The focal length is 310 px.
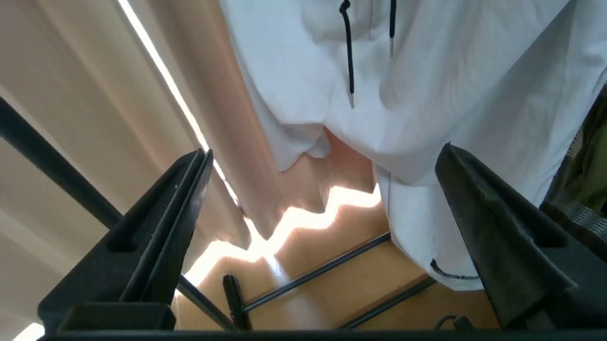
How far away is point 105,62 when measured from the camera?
441 mm

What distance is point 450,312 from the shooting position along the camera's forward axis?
730 millimetres

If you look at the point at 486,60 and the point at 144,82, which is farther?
the point at 144,82

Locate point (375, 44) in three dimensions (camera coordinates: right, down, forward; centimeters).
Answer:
(7.5, -13.0, 31.9)

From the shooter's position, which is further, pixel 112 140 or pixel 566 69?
pixel 112 140

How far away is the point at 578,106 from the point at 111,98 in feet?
1.860

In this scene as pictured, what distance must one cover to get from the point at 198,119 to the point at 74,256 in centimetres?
43.2

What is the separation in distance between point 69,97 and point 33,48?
0.075 metres

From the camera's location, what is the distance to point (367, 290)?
79.3cm

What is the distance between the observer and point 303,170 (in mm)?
808

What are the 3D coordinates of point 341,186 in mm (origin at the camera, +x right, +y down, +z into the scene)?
(121, 50, 945)

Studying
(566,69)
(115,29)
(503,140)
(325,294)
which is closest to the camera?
(566,69)

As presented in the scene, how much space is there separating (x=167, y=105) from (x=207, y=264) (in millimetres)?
520

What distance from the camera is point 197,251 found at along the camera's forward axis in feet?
2.714

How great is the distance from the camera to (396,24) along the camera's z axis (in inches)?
11.52

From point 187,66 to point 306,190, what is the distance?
0.485 m

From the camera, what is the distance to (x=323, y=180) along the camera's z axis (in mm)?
881

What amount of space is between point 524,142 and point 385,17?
0.563 feet

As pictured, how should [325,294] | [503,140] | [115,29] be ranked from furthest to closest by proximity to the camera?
[325,294]
[115,29]
[503,140]

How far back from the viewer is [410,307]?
29.63 inches

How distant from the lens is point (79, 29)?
0.405 metres

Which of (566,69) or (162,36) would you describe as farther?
(162,36)

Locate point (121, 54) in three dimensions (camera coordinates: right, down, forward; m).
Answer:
(-0.260, -0.166, 0.440)
